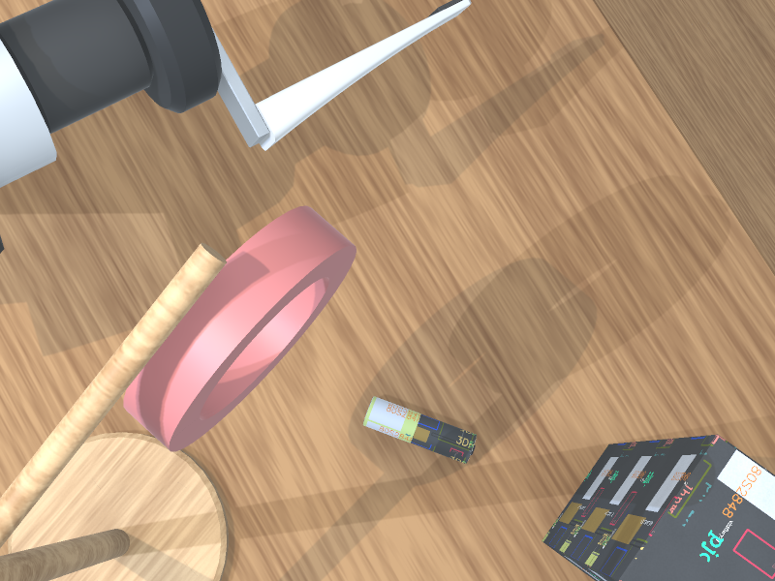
Q: I'd like the real length of the battery located at <419, 430>, please. (in centimeters) Leave out the unit.
A: 6.5
Q: Planning a pinch grasp on the battery located at <419, 430>: how wide is it (centimeters)? Leave out the unit.
A: 1.7
Q: What is the direct line distance between the roll of tape located at <235, 322> and the battery located at <419, 430> (centimeters)? Leave out the unit.
A: 26.9
Q: Tell me the distance between the camera and the battery located at <419, 430>. (in centimeters) Leave out the unit.
A: 63.4
